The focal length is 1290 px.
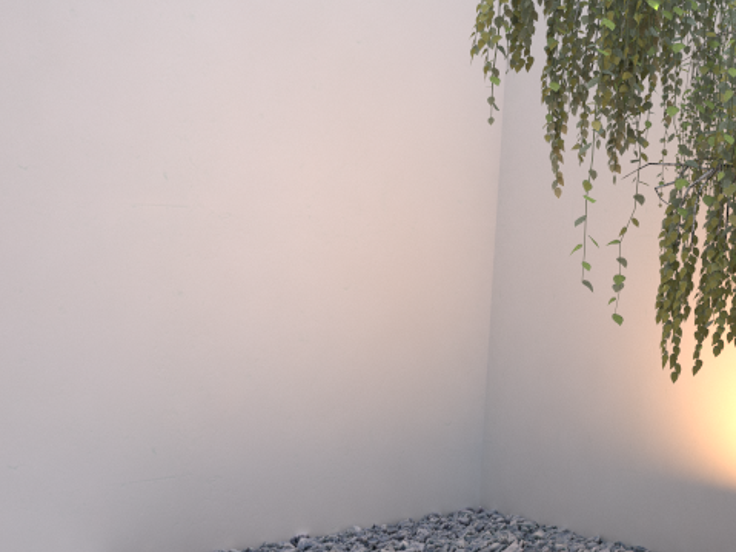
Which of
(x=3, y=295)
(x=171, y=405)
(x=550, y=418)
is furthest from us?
(x=550, y=418)

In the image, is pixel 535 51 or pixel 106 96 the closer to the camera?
pixel 106 96

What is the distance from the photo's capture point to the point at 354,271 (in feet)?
16.6

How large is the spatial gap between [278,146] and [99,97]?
59cm

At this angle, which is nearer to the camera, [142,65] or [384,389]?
[142,65]

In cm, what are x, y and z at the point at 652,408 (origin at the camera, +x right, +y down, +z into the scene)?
(98, 48, 472)

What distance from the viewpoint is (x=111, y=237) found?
4.57m

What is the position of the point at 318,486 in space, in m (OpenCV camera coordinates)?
(-0.15, 0.76, 5.05)

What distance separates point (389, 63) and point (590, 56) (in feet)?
6.81

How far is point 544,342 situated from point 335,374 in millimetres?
769

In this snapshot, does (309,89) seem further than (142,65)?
Yes

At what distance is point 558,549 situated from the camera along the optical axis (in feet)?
15.6

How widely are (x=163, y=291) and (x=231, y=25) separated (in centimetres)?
89

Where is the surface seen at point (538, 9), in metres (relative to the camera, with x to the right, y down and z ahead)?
(0.61, -1.04, 5.25)

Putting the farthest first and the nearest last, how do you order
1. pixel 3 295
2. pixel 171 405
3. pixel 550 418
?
1. pixel 550 418
2. pixel 171 405
3. pixel 3 295

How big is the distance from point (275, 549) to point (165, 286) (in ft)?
3.20

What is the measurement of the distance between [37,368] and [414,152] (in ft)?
4.84

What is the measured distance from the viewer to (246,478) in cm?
488

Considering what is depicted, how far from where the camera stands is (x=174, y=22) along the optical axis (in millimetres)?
4634

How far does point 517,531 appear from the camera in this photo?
5.10 meters

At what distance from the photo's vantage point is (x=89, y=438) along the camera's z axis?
4.57 m

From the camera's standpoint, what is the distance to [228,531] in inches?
191

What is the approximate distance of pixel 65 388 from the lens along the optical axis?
4.52 metres
